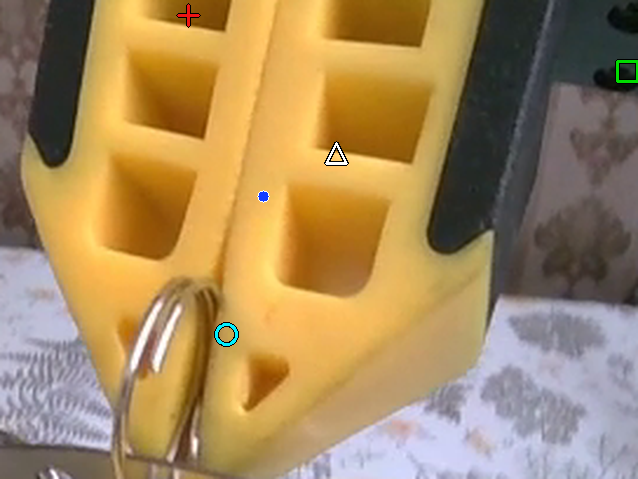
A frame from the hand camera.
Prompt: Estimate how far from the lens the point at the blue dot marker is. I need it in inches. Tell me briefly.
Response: 3.6 in or so.

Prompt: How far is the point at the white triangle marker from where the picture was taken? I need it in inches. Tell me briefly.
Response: Approximately 3.5 in.

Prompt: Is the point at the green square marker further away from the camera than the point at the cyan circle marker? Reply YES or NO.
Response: YES

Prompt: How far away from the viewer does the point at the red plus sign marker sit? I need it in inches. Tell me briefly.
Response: Depth: 4.0 in.

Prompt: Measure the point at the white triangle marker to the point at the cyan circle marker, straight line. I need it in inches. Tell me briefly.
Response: About 0.8 in apart.

